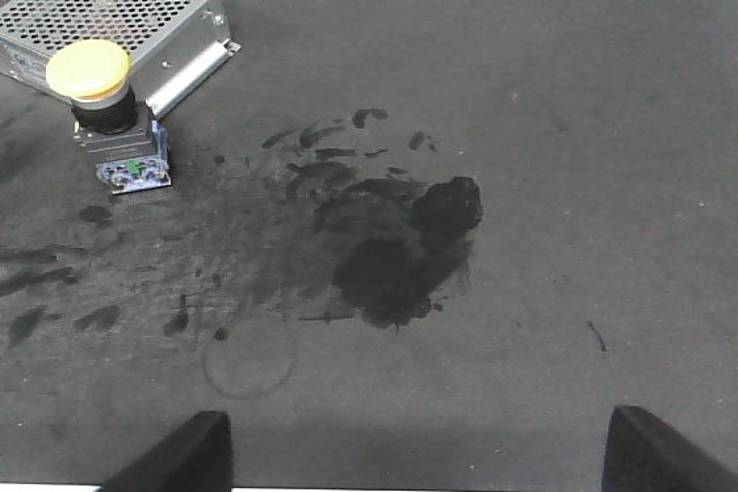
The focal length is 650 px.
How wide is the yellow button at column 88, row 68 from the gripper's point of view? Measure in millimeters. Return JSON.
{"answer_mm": 38}
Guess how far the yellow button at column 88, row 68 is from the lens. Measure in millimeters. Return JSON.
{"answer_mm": 314}
